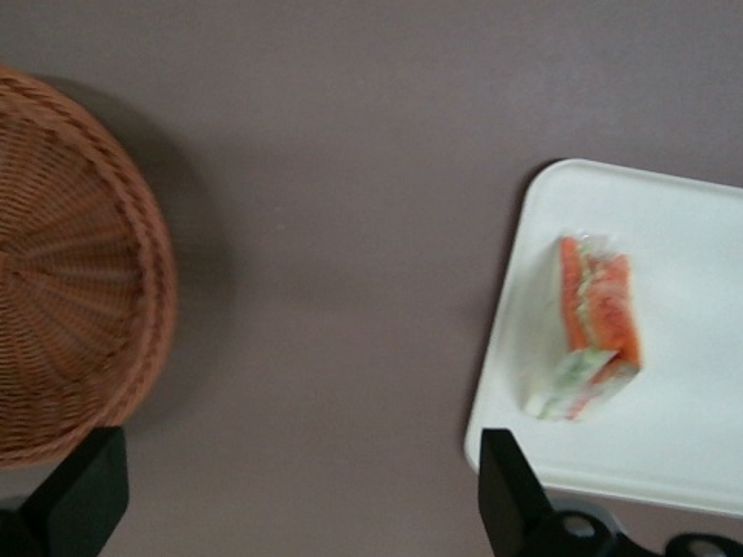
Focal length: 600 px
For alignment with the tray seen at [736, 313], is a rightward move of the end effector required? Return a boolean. true
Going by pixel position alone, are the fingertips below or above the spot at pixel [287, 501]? above
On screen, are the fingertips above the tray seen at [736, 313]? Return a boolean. false
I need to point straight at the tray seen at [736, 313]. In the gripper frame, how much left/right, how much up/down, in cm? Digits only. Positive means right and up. 31.3, -5.2
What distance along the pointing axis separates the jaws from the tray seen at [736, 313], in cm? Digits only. 29.5
